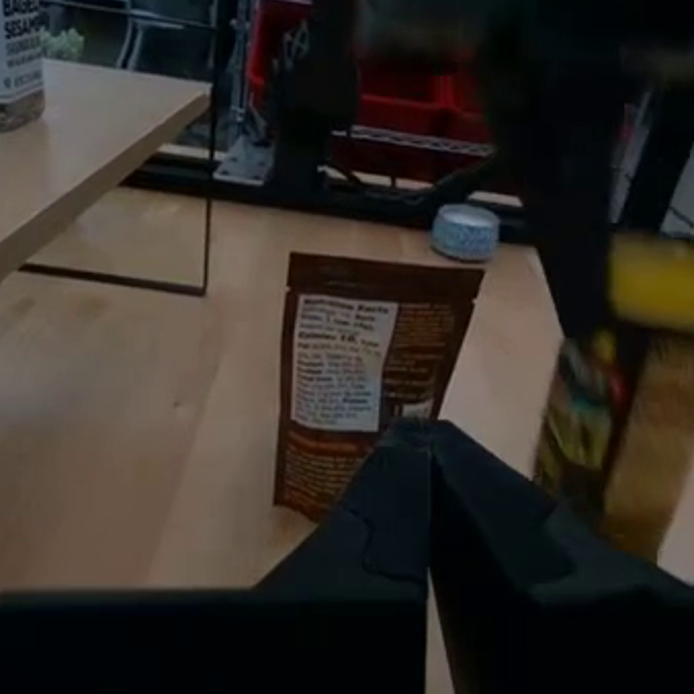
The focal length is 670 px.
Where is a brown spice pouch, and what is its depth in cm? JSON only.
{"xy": [377, 316], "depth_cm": 27.4}
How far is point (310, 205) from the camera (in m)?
0.690
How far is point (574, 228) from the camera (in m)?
0.180
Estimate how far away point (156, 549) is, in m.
0.278
